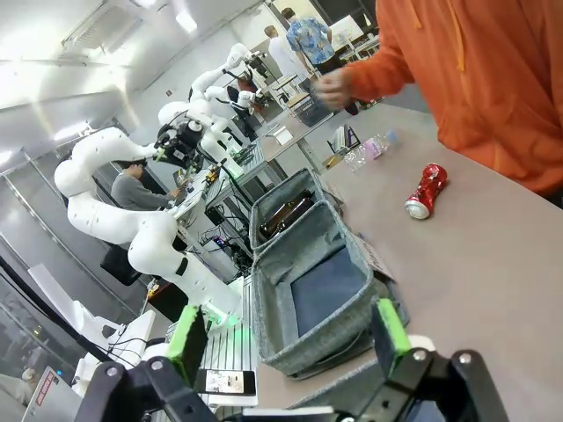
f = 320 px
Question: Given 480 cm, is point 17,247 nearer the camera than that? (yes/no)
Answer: yes

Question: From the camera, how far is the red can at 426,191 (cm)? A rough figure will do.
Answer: 58 cm

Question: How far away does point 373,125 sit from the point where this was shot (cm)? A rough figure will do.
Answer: 344 cm

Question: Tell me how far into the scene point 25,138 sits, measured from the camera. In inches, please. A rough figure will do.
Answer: 117 in

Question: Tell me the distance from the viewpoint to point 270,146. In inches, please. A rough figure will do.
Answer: 95 in

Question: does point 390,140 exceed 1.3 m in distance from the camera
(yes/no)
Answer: no

